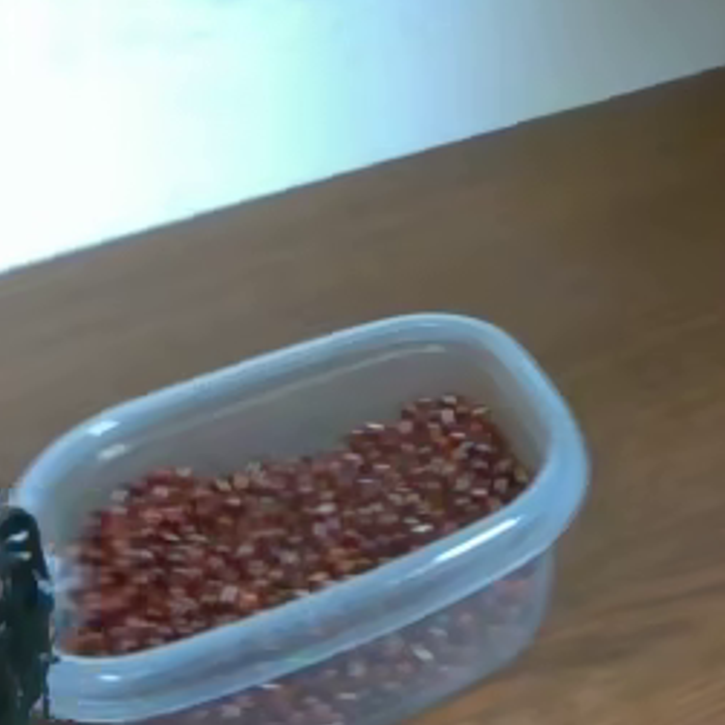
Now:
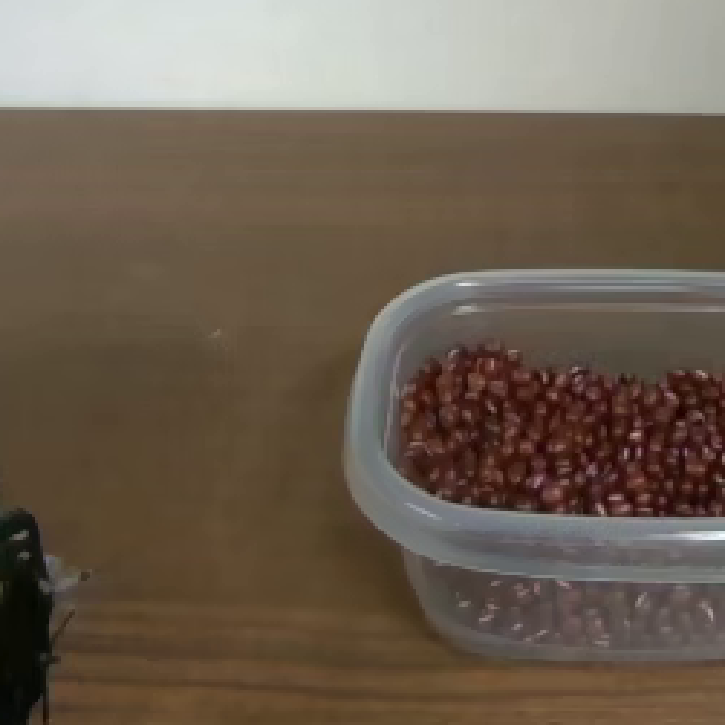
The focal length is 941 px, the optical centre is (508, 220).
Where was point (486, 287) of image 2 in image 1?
[127, 423]
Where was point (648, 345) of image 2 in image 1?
[316, 417]
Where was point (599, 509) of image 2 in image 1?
[301, 594]
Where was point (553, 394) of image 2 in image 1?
[234, 499]
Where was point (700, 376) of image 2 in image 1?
[376, 429]
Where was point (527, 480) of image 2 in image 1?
[219, 596]
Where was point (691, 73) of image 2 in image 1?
[334, 133]
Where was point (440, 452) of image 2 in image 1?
[120, 604]
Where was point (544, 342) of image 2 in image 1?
[214, 450]
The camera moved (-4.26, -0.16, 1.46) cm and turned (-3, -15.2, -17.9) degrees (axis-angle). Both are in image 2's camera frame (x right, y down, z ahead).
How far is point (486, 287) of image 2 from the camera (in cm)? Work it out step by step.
In image 1: (127, 423)
Lens distortion: small
With the camera's turn undone = (127, 423) rotated by (3, 15.2, 17.9) degrees = (361, 280)
Disparity in x = 361 - 486 = -125 px
Pixels from centre = 361 - 508 = -147 px
Depth = (focal length × move right - pixels from centre × move ahead) / disparity = (941 × (-4.26) - (-147) × 1.46) / (-125) = (-4008.66 - (-214.62)) / (-125) = -3794.04 / (-125) = 30.4 cm
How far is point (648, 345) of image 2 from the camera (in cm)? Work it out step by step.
In image 1: (316, 417)
Lens distortion: small
With the camera's turn undone = (316, 417) rotated by (3, 15.2, 17.9) degrees = (523, 334)
Disparity in x = 523 - 648 = -125 px
Pixels from centre = 523 - 508 = 15 px
Depth = (focal length × move right - pixels from centre × move ahead) / disparity = (941 × (-4.26) - 15 × 1.46) / (-125) = (-4008.66 - 21.9) / (-125) = -4030.56 / (-125) = 32.2 cm
